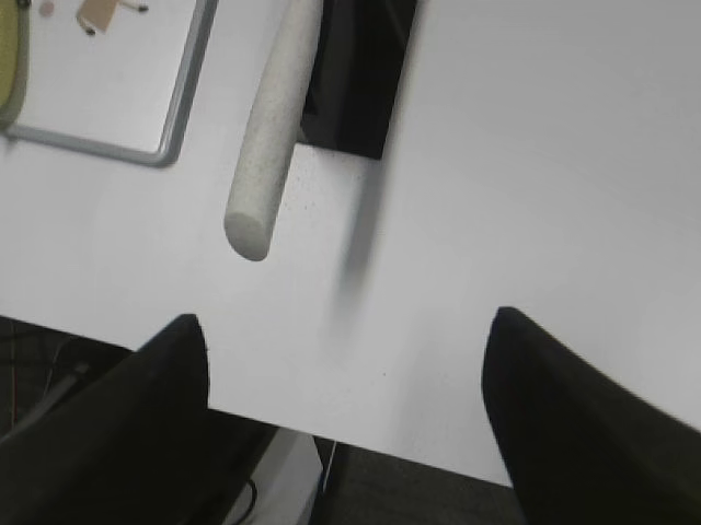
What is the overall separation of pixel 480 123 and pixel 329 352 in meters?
0.182

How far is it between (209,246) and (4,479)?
0.299 m

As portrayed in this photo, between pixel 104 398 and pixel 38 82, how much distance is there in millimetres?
355

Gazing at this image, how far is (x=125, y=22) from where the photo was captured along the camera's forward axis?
366 mm

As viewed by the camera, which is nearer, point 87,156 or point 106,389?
point 106,389

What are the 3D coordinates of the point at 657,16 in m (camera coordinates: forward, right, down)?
(0.359, 0.202, -0.150)

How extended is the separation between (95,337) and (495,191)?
0.279 meters

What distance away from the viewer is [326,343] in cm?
35.1

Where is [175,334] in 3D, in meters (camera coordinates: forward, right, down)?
(0.104, -0.034, 0.018)

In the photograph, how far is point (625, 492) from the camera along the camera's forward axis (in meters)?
0.070

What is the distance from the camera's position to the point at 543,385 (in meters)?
0.092

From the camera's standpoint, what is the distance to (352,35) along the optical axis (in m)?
0.305

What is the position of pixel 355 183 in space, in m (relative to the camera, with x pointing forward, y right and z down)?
(0.357, 0.002, -0.040)

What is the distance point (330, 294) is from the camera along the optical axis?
352 mm

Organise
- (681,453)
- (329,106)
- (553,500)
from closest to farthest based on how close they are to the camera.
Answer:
(681,453) < (553,500) < (329,106)

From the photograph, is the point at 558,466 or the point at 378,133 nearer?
the point at 558,466

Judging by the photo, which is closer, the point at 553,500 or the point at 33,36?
the point at 553,500

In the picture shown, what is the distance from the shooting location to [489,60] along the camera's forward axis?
36.1 cm

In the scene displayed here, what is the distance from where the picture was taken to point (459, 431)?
34.5cm

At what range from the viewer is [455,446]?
345mm

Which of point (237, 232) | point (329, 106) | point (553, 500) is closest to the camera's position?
point (553, 500)

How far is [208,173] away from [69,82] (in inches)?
4.38

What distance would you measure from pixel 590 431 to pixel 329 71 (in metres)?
0.221
